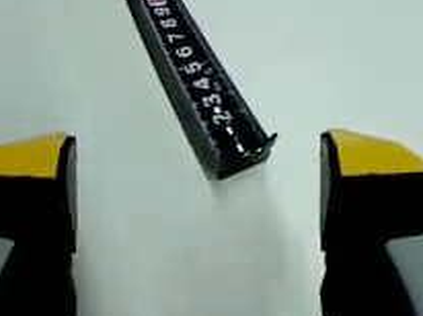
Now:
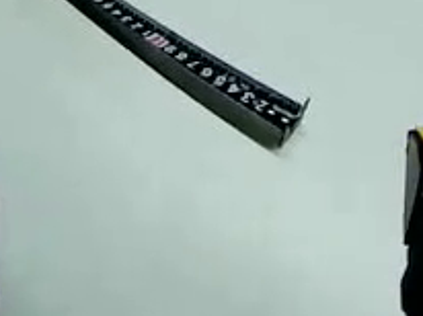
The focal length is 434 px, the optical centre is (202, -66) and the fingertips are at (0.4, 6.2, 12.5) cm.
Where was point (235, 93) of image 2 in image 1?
[200, 89]
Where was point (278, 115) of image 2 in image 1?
[234, 139]
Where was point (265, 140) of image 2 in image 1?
[205, 162]
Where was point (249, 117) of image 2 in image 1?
[199, 125]
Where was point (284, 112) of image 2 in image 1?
[242, 139]
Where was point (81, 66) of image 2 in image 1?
[70, 0]
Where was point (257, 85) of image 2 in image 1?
[232, 90]
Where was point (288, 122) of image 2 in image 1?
[241, 154]
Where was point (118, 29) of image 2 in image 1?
out of view
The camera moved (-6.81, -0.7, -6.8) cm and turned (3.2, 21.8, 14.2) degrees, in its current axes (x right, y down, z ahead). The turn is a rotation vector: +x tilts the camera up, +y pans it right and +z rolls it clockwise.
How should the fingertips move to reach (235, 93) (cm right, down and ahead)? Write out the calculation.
In image 1: (200, 89)
Lens distortion: small
Without the rotation = (200, 89) rotated by (-3.2, -21.8, -14.2) degrees = (72, 144)
Disparity in x = 72 - 235 = -163 px
Pixels from centre = 72 - 202 = -130 px
Depth = (focal length × move right - pixels from centre × move ahead) / disparity = (434 × (-6.81) - (-130) × (-6.8)) / (-163) = (-2955.54 - 884) / (-163) = -3839.54 / (-163) = 23.6 cm
Right of the camera ≈ 1.9 cm
Down from the camera ≈ 9.1 cm
Offset = (right, down, depth) - fingertips = (1.9, 9.1, 23.6) - (0.4, 6.2, 12.5) = (1.5, 2.9, 11.1) cm
If I closed now, would that point be between the fingertips? no
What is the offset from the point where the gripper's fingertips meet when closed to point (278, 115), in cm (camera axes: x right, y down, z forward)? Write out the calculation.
In image 1: (234, 139)
Lens distortion: large, but it mostly cancels out here
Without the rotation = (234, 139) rotated by (-3.2, -21.8, -14.2) degrees = (122, 181)
Disparity in x = 122 - 278 = -156 px
Pixels from centre = 122 - 202 = -80 px
Depth = (focal length × move right - pixels from centre × move ahead) / disparity = (434 × (-6.81) - (-80) × (-6.8)) / (-156) = (-2955.54 - 544) / (-156) = -3499.54 / (-156) = 22.4 cm
Right of the camera ≈ 4.2 cm
Down from the camera ≈ 10.1 cm
Offset = (right, down, depth) - fingertips = (4.2, 10.1, 22.4) - (0.4, 6.2, 12.5) = (3.8, 3.9, 9.9) cm
If I closed now, would that point be between the fingertips? no
